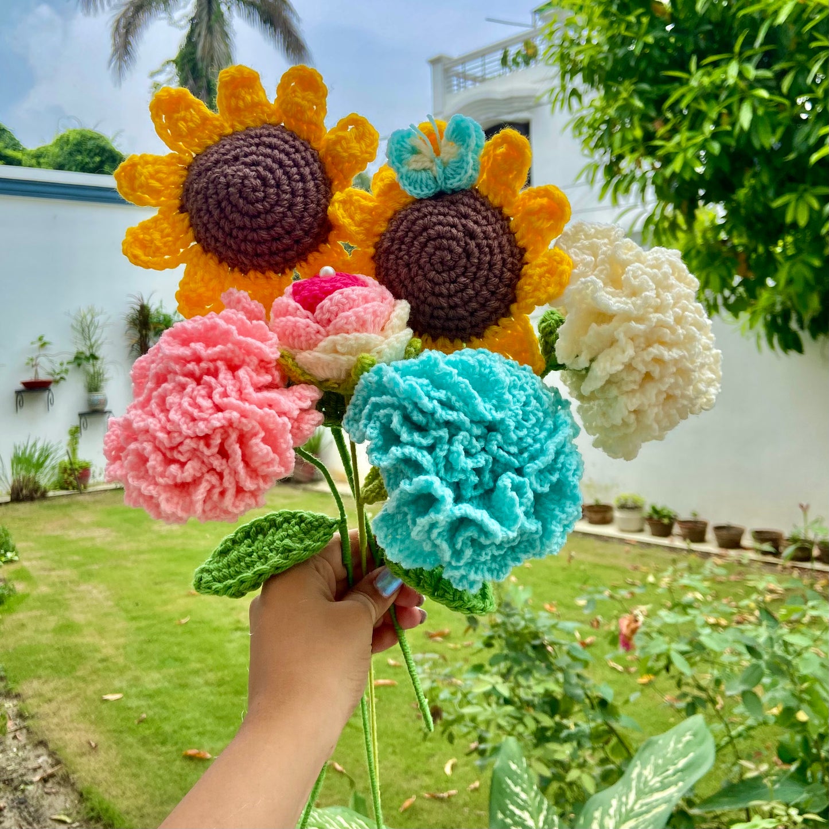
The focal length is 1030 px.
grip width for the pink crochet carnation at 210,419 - 0.11m.
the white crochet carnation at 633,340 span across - 0.11m.
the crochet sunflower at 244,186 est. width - 0.13m.
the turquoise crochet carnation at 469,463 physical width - 0.11m.
